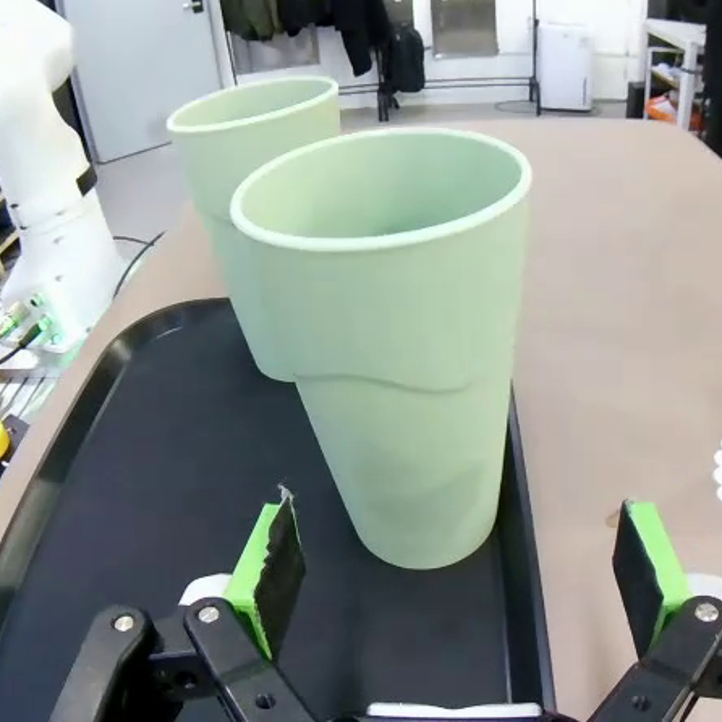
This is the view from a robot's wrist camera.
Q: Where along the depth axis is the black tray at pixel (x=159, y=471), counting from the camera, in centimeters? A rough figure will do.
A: About 28 cm.
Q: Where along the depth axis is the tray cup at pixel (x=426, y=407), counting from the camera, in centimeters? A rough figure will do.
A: About 17 cm.
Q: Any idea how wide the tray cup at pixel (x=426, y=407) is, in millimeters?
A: About 74 mm.
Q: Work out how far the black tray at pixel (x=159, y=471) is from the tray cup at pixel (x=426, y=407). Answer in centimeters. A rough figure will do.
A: About 19 cm.
